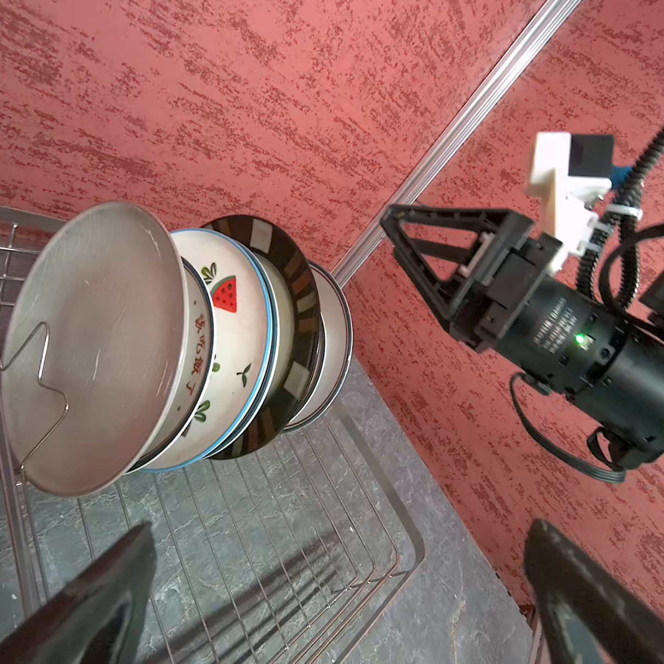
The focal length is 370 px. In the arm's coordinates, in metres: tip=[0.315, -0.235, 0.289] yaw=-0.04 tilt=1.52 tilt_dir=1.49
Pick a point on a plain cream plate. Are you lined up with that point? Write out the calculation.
Plain cream plate: pixel (94, 345)
Going straight down, the gripper lands: below the picture
Gap right in the picture ≈ -0.106 m
Gap up in the picture ≈ 0.190 m
Picture right, in the arm's axes = (cos(yaw), sin(yaw)) = (cos(-0.04), sin(-0.04)) = (0.999, -0.040)
Picture up, in the arm's axes = (-sin(yaw), cos(yaw)) = (0.040, 0.999)
Move = gap right * picture right + gap up * picture up = -0.106 * (0.999, -0.040) + 0.190 * (0.040, 0.999) = (-0.098, 0.194) m
Goal = tip + move = (0.315, -0.235) + (-0.098, 0.194) = (0.217, -0.041) m
Distance to move = sqrt((-0.098)^2 + 0.194^2) = 0.217 m
Lined up (within 0.02 m)? 0.217 >= 0.02, so no
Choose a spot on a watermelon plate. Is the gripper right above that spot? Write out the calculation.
Watermelon plate: pixel (235, 321)
Going straight down, the gripper lands: below the picture
Gap right in the picture ≈ -0.025 m
Gap up in the picture ≈ 0.231 m
Picture right, in the arm's axes = (cos(yaw), sin(yaw)) = (cos(-0.04), sin(-0.04)) = (0.999, -0.040)
Picture up, in the arm's axes = (-sin(yaw), cos(yaw)) = (0.040, 0.999)
Move = gap right * picture right + gap up * picture up = -0.025 * (0.999, -0.040) + 0.231 * (0.040, 0.999) = (-0.016, 0.232) m
Goal = tip + move = (0.315, -0.235) + (-0.016, 0.232) = (0.299, -0.003) m
Distance to move = sqrt((-0.016)^2 + 0.232^2) = 0.233 m
Lined up (within 0.02 m)? 0.233 >= 0.02, so no
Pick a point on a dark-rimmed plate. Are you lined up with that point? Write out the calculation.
Dark-rimmed plate: pixel (301, 294)
Going straight down, the gripper lands: below the picture
Gap right in the picture ≈ 0.009 m
Gap up in the picture ≈ 0.250 m
Picture right, in the arm's axes = (cos(yaw), sin(yaw)) = (cos(-0.04), sin(-0.04)) = (0.999, -0.040)
Picture up, in the arm's axes = (-sin(yaw), cos(yaw)) = (0.040, 0.999)
Move = gap right * picture right + gap up * picture up = 0.009 * (0.999, -0.040) + 0.250 * (0.040, 0.999) = (0.019, 0.249) m
Goal = tip + move = (0.315, -0.235) + (0.019, 0.249) = (0.334, 0.014) m
Distance to move = sqrt(0.019^2 + 0.249^2) = 0.250 m
Lined up (within 0.02 m)? 0.250 >= 0.02, so no
